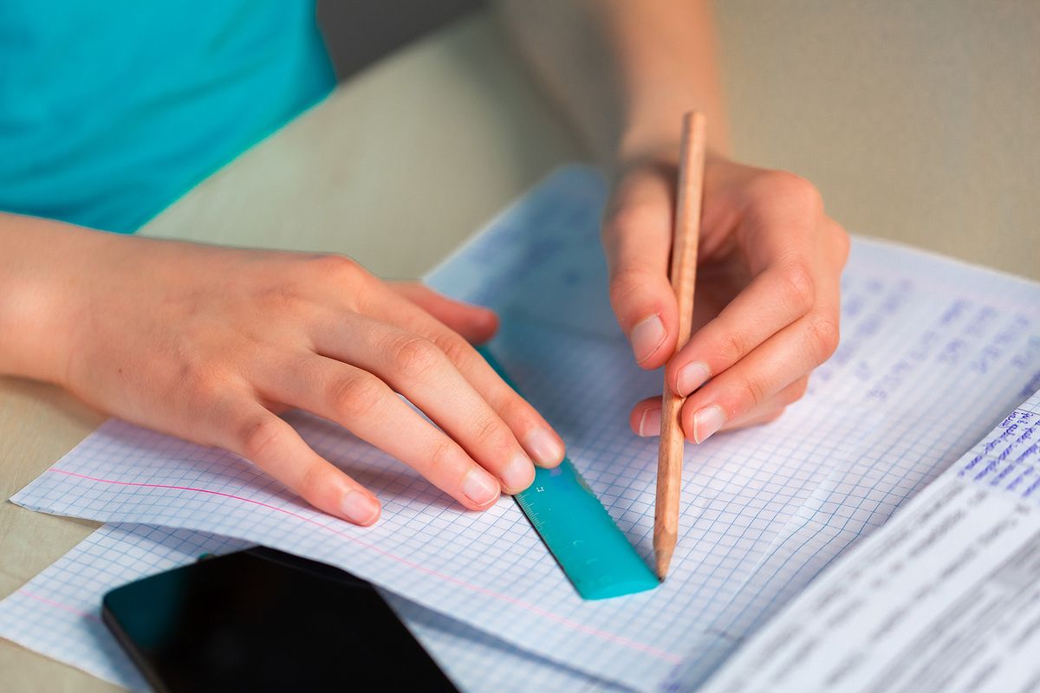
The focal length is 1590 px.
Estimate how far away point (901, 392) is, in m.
0.536
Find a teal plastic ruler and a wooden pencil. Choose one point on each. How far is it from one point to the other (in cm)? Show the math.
Teal plastic ruler: pixel (579, 530), depth ≈ 47.6 cm
Wooden pencil: pixel (686, 315), depth ≈ 52.1 cm
Offset across the image ≈ 7.5 cm
Depth offset = 52.1 - 47.6 = 4.5 cm
Straight-line distance = √(offset across the image² + depth offset²) = √(7.5² + 4.5²) = 8.7 cm
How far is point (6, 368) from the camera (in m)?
0.540
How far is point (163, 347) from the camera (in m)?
0.518
